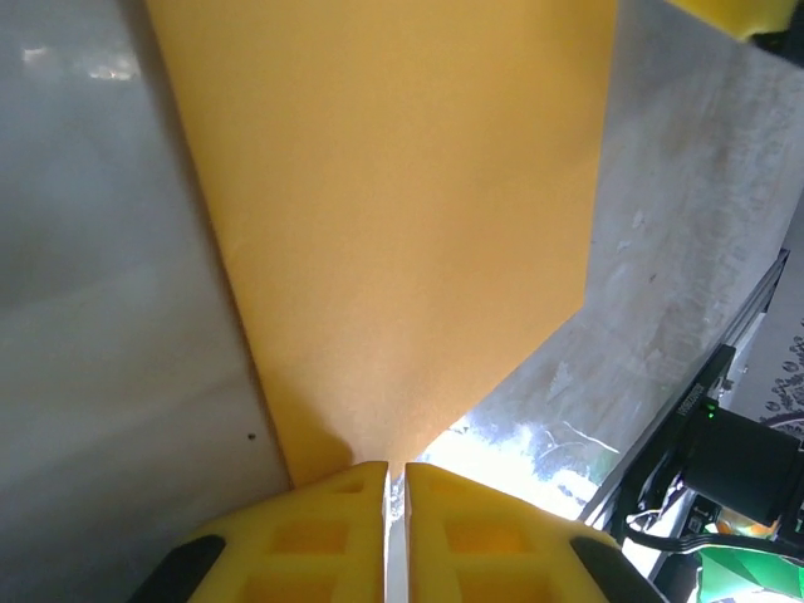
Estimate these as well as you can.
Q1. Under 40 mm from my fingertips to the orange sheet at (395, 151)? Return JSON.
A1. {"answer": false}

